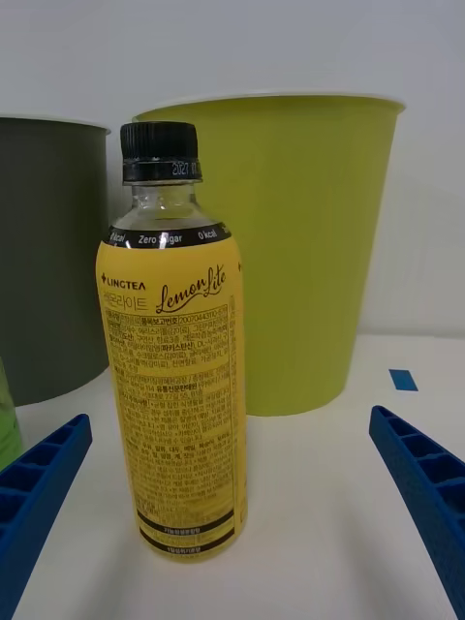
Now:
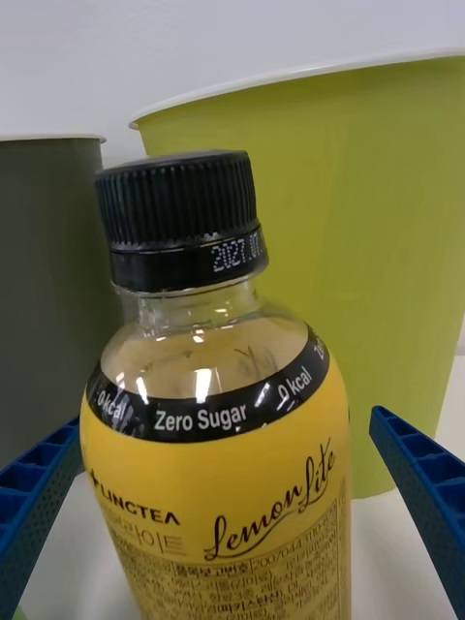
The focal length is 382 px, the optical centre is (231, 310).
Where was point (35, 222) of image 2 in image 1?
[54, 181]
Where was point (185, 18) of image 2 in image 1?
[181, 46]
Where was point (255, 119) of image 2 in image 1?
[214, 119]
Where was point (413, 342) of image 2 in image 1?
[319, 288]
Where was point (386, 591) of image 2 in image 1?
[287, 464]
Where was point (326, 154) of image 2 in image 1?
[259, 146]
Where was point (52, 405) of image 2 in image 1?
[48, 329]
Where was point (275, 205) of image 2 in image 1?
[225, 178]
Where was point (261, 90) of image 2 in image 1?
[218, 101]
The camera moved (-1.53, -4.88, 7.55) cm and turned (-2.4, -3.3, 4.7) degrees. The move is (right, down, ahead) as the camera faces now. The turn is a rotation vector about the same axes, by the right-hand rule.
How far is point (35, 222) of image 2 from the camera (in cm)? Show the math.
Match in image 1: (54, 181)
Lens distortion: small
Corrected for the turn = (54, 181) rotated by (2.4, 3.3, -4.7) degrees = (67, 180)
Shift in y = 180 - 222 = -42 px
Pixels from centre = 180 - 310 = -130 px
Depth = (focal length · move down - pixels from centre · move ahead) / shift = (382 · (-4.88) - (-130) · 7.55) / (-42) = (-1864.16 - (-981.5)) / (-42) = -882.66 / (-42) = 21.0 cm
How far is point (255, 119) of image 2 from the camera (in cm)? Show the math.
Match in image 1: (214, 119)
Lens distortion: small
Corrected for the turn = (214, 119) rotated by (2.4, 3.3, -4.7) degrees = (219, 100)
Shift in x = 219 - 255 = -36 px
Pixels from centre = 219 - 231 = -12 px
Depth = (focal length · move right - pixels from centre · move ahead) / shift = (382 · (-1.53) - (-12) · 7.55) / (-36) = (-584.46 - (-90.6)) / (-36) = -493.86 / (-36) = 13.7 cm
